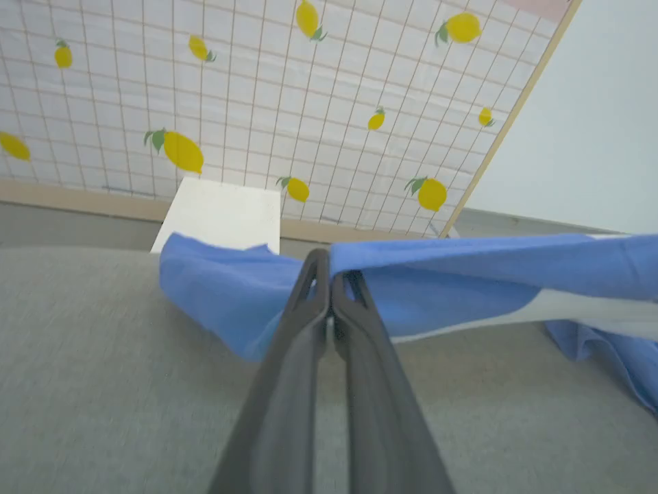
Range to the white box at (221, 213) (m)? 0.681 m
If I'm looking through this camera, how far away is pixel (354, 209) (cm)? 84.8 cm
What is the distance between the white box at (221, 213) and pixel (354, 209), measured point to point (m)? 0.333 m
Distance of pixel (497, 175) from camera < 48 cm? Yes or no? no
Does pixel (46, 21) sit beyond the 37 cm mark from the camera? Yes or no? yes
